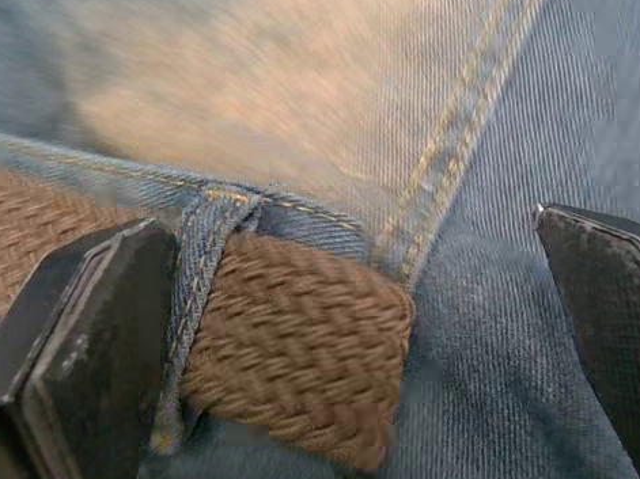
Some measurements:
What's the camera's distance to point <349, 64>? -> 12 cm
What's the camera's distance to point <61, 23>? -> 13 cm
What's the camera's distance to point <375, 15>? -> 12 cm
